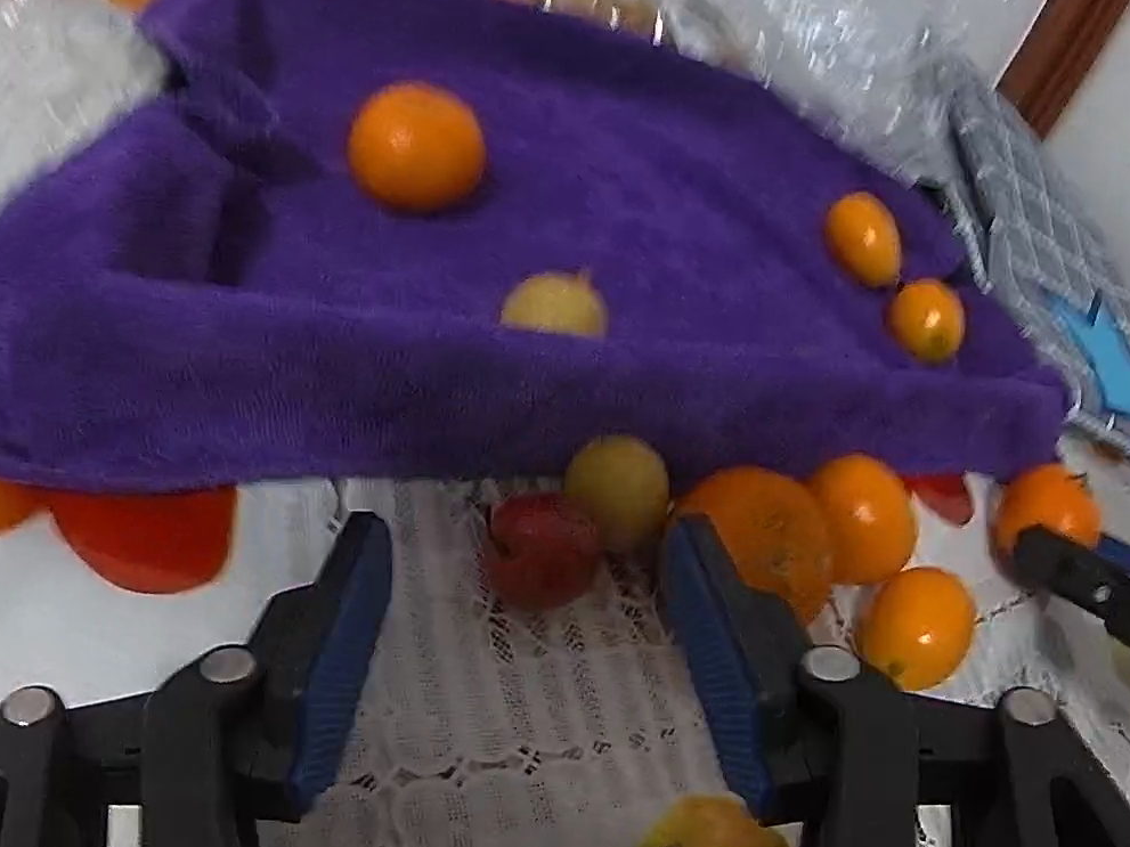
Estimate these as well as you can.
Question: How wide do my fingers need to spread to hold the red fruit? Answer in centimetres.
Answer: About 2.2 cm

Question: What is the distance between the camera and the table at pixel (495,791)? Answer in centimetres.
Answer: About 10.8 cm

